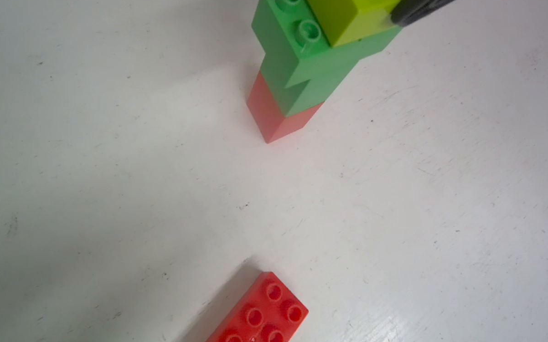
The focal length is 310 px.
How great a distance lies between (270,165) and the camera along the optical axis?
8.29 inches

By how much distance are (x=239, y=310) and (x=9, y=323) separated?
0.111 metres

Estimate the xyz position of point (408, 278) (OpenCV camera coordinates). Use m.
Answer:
(0.097, 0.074, 0.217)

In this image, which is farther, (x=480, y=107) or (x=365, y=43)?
(x=480, y=107)

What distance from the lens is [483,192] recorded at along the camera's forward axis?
262mm

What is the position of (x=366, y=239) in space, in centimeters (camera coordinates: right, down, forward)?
(6.6, 4.6, 21.6)

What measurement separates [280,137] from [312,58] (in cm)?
9.2

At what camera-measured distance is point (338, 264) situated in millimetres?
205

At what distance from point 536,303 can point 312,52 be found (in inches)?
10.94

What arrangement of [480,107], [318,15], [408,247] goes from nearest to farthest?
[318,15]
[408,247]
[480,107]

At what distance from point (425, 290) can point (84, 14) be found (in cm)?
29.0

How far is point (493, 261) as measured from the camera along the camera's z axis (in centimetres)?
24.4

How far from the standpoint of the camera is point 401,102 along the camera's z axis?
0.262 m

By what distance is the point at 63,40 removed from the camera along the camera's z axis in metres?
0.194

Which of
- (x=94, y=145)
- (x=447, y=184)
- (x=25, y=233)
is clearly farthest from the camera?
(x=447, y=184)

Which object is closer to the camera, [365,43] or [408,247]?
[365,43]

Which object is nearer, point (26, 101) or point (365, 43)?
point (365, 43)

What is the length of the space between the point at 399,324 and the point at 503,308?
0.099 meters

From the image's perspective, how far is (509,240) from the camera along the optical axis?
256 mm

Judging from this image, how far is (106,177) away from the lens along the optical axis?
0.586 ft

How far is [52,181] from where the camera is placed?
0.170 meters

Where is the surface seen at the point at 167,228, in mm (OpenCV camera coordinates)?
(-63, 32, 180)

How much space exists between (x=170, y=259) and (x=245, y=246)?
45mm
